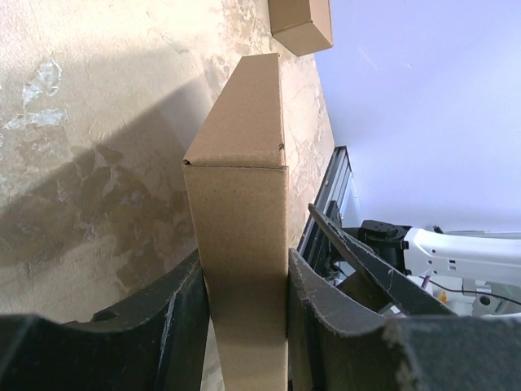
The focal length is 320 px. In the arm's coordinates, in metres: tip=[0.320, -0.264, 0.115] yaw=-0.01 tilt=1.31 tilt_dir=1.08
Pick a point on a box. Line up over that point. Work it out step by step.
Box: pixel (236, 170)
Spot straight below the gripper: (102, 251)
Offset right in the picture: about -0.053 m (measured in the arm's xy plane; from this camera angle, the point appears right of the landing spot)
Offset up in the picture: about 0.021 m
Picture right, in the arm's axes = (cos(yaw), sin(yaw)) = (cos(-0.01), sin(-0.01)) = (1.000, -0.010)
Picture up, in the arm's axes = (-sin(yaw), cos(yaw)) = (0.010, 1.000)
Move = offset right * picture right + offset up * picture up = -0.053 * (1.000, -0.010) + 0.021 * (0.010, 1.000) = (-0.053, 0.022) m
Target = tip + move = (0.320, -0.264) + (-0.053, 0.022) = (0.267, -0.242) m
Length of the move = sqrt((-0.053)^2 + 0.022^2) = 0.057 m
Lined up before moving (within 0.02 m)? 0.057 >= 0.02, so no
